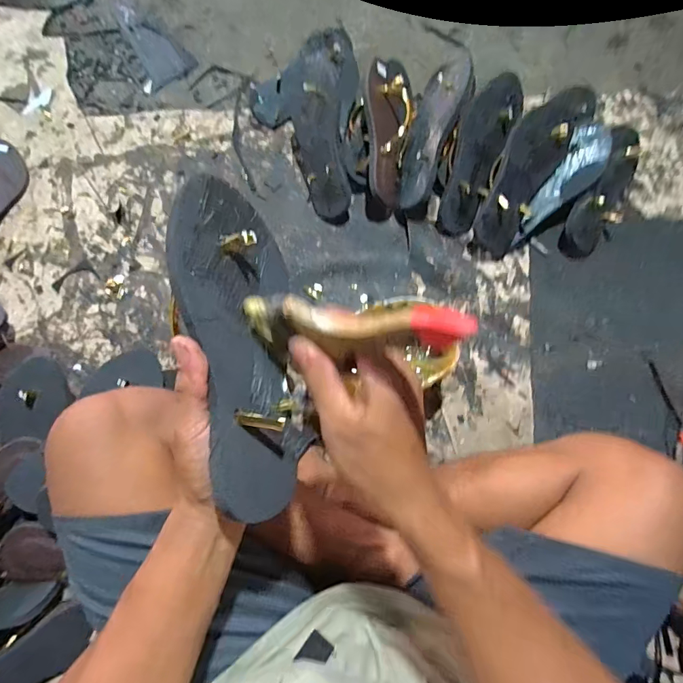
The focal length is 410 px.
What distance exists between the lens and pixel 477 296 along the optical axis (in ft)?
2.166

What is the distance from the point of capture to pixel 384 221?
0.707m

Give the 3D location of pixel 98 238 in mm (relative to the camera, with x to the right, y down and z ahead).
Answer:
(-407, -172, 694)

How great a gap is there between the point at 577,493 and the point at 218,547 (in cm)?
34.9

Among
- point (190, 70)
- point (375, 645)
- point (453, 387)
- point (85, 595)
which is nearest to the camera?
point (85, 595)

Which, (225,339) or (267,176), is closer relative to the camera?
(225,339)

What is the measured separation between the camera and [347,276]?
67.4 centimetres

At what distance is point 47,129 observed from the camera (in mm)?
749

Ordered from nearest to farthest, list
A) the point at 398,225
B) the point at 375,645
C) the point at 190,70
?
the point at 375,645
the point at 398,225
the point at 190,70

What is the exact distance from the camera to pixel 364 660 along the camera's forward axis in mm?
375

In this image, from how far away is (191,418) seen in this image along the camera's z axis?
0.274 metres

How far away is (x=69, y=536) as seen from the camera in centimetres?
35.3

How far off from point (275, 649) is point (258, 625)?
0.025 m

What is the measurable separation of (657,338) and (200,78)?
909 mm

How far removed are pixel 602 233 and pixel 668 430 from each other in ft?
1.027

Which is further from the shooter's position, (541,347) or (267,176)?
(267,176)

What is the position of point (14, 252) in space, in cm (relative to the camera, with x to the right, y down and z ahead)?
(-53.8, -14.6, 68.3)

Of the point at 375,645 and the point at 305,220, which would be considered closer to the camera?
the point at 375,645

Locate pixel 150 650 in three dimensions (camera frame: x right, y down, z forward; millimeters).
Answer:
(-128, 207, 278)

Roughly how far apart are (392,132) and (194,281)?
1.736 ft

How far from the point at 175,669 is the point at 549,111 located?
2.598 ft

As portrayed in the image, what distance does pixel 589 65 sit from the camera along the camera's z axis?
31.69 inches

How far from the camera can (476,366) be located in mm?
631
